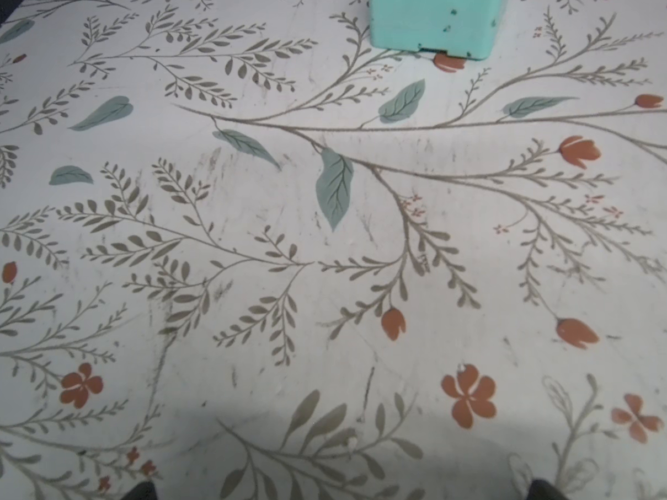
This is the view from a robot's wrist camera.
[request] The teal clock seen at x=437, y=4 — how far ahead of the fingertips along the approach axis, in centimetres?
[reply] 13.7
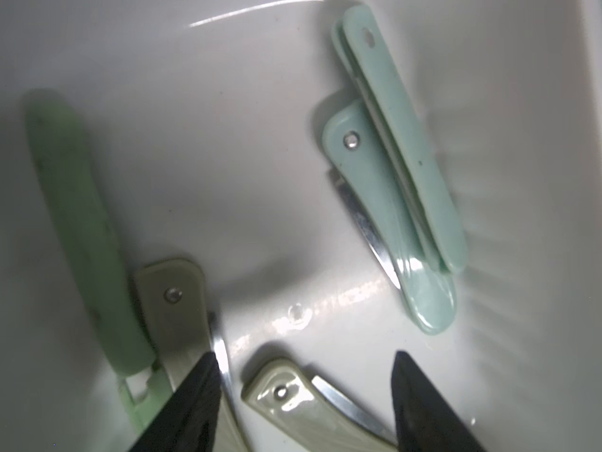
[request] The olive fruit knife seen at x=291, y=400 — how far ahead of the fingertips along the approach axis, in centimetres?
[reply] 1.7
